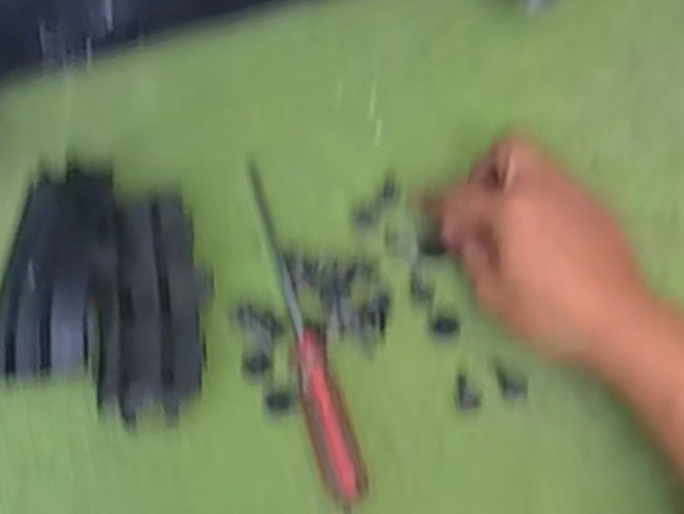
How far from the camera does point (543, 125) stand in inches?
23.23

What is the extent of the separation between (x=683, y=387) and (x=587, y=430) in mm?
91

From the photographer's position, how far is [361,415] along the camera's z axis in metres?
0.505

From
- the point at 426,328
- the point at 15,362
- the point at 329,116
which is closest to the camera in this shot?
the point at 15,362

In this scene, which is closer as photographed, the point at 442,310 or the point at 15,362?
the point at 15,362

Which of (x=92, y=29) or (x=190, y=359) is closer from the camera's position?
(x=190, y=359)

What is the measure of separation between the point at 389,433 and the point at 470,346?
0.071 m

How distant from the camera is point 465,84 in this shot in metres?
0.605

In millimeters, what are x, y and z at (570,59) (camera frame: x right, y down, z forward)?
(157, -136, 605)

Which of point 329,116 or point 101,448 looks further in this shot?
point 329,116

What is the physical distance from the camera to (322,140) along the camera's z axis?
588 mm

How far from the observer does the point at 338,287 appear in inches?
20.74

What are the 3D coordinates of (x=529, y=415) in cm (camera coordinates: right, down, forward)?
(10.8, 9.1, 50.6)

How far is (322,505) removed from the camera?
484 millimetres

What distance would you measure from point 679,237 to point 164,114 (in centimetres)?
34.2

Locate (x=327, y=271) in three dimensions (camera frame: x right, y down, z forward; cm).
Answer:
(-0.9, 0.8, 53.0)

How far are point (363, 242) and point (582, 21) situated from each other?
229 mm

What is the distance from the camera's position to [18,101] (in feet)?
1.899

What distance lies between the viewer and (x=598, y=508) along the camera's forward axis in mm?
488

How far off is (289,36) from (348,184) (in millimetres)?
134

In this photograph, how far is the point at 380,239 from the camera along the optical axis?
55.0cm

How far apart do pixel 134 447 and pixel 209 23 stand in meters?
0.314

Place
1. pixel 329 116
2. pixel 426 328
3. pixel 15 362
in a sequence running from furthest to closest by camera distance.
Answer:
pixel 329 116 → pixel 426 328 → pixel 15 362
